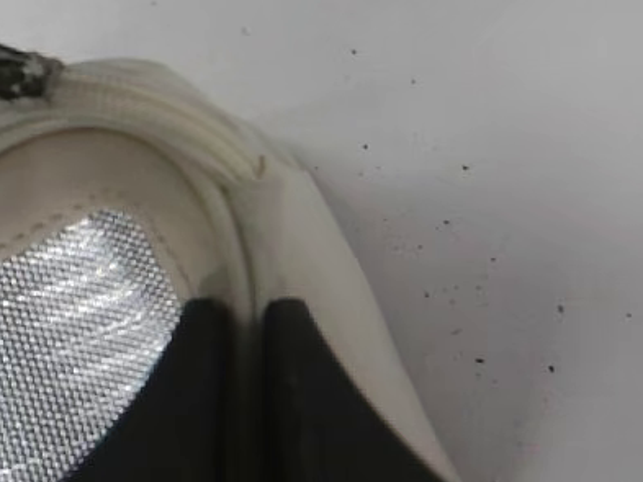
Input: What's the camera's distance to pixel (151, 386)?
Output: 9.3 cm or so.
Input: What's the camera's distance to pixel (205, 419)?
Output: 8.7 cm or so.
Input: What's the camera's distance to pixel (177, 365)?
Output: 9.7 cm or so.
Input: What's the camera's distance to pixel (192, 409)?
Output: 8.8 cm or so.
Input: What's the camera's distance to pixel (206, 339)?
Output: 10.4 cm or so.
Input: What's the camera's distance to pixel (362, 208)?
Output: 26.8 cm or so.
